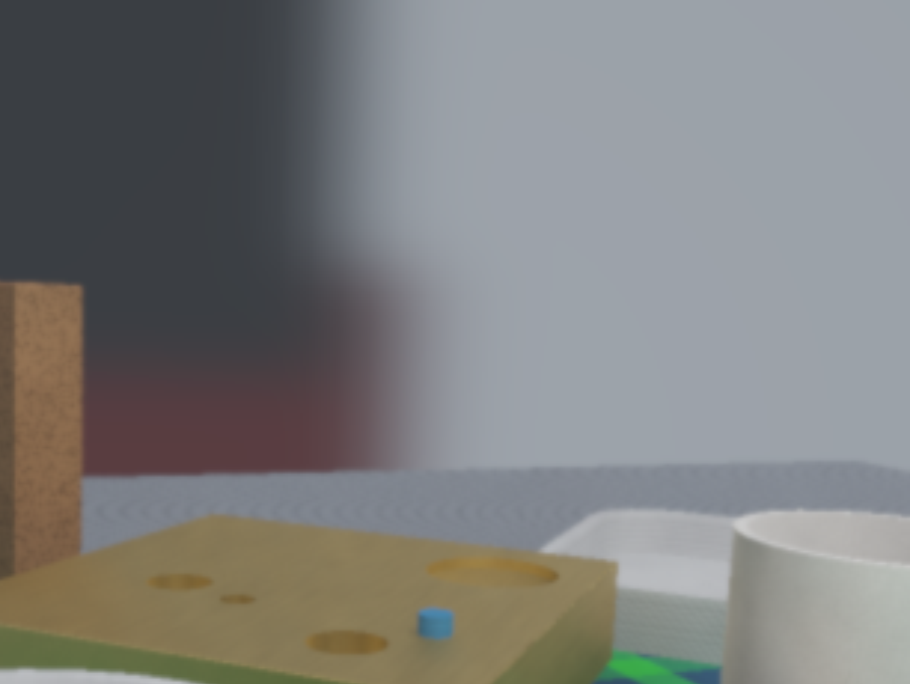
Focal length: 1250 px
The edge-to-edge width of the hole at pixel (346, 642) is 2.4 centimetres.
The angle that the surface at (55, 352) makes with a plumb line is 0°.
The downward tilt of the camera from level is 2°.
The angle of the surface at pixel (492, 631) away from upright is 90°.
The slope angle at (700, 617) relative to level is 90°.
